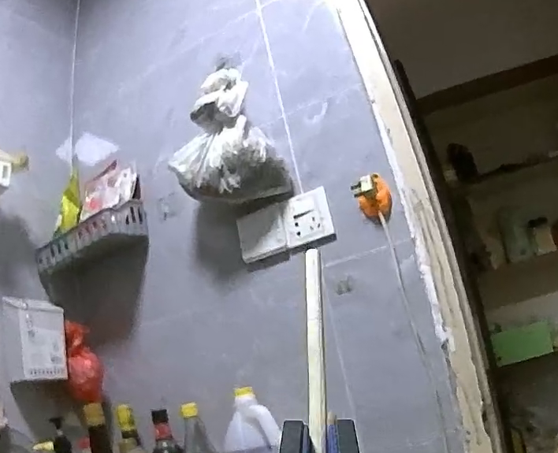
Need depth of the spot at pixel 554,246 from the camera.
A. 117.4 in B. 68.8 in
B

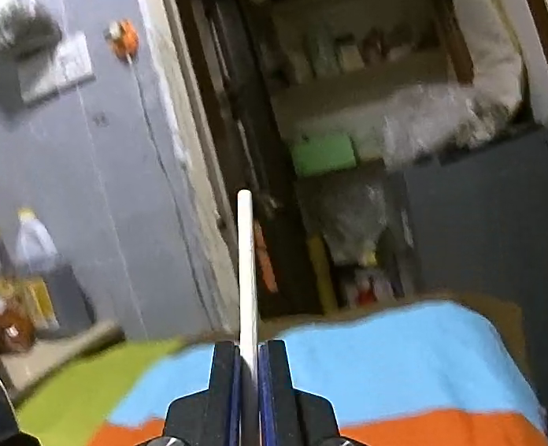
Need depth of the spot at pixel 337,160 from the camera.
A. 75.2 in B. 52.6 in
A

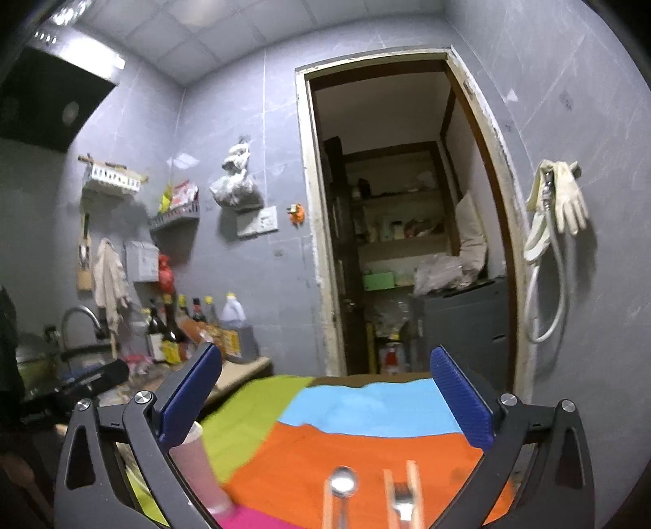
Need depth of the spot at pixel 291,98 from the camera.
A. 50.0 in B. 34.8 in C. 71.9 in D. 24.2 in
B

